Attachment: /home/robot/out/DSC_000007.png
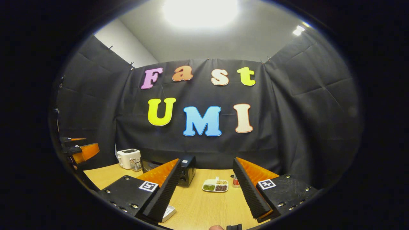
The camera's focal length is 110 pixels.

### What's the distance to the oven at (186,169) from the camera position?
approx. 488 mm

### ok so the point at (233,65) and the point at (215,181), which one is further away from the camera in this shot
the point at (233,65)

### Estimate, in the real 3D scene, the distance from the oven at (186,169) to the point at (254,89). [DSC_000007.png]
approx. 988 mm

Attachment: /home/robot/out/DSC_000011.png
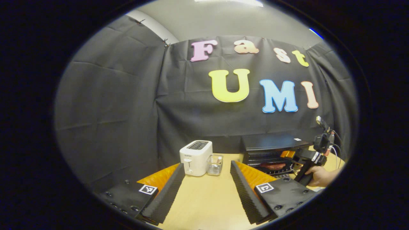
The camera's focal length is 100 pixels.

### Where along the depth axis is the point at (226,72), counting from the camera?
approx. 820 mm

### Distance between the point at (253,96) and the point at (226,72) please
approx. 336 mm

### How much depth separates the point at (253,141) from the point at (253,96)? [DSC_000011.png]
approx. 285 mm

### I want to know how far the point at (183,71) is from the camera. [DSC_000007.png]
approx. 1005 mm

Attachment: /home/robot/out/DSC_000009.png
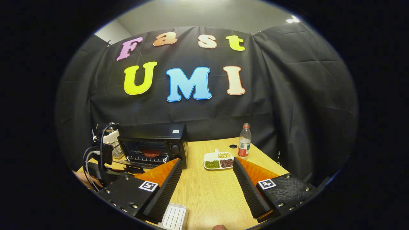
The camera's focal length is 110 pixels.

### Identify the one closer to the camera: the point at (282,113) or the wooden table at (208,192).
the wooden table at (208,192)

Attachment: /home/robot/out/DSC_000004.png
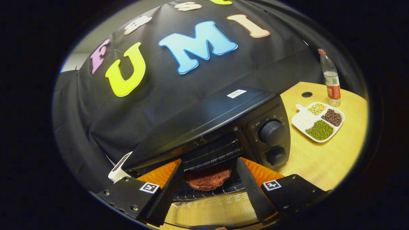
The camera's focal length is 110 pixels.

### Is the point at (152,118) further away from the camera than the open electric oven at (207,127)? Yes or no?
yes

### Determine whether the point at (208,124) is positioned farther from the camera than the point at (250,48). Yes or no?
no

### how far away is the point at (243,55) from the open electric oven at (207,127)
approx. 486 mm

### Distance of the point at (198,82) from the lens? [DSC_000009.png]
approx. 724 mm

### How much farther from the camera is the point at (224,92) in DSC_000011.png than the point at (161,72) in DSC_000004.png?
356 mm

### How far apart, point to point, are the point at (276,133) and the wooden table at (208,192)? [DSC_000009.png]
approx. 812 mm

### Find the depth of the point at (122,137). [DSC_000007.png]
approx. 884 mm

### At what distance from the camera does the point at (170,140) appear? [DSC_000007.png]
approx. 908 mm

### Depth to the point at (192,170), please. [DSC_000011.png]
approx. 469 mm

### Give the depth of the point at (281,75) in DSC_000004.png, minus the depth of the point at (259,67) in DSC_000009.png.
-348 mm

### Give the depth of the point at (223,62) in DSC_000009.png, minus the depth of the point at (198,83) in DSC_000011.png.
-145 mm

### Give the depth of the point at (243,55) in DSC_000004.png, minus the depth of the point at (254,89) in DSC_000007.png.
-512 mm

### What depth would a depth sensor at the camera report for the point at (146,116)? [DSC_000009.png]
approx. 718 mm

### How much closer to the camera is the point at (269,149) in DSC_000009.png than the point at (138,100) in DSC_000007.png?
221 mm

